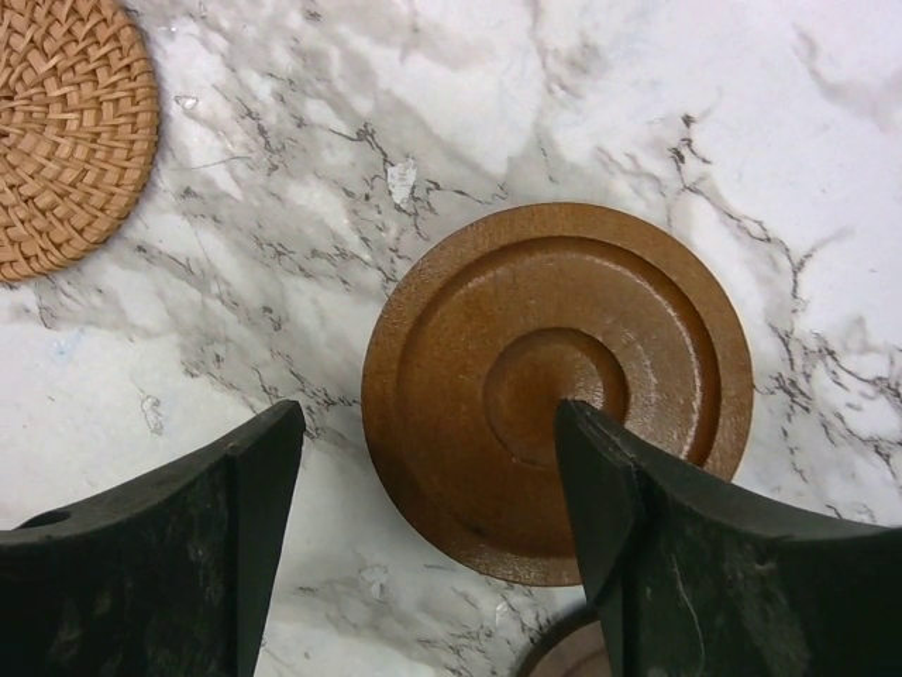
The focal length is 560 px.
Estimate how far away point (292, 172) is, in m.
0.161
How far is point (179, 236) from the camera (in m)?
0.164
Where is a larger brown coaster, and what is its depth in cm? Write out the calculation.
Pixel: (543, 303)
Edge pixels: (390, 495), (709, 273)
Apparent span = √((709 − 390)² + (495 − 273)²) = 389 px
Real span ≈ 10.9 cm
Distance = focal length × real span / apparent span = 560 × 10.9 / 389 = 15.7 cm
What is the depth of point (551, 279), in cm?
15.5
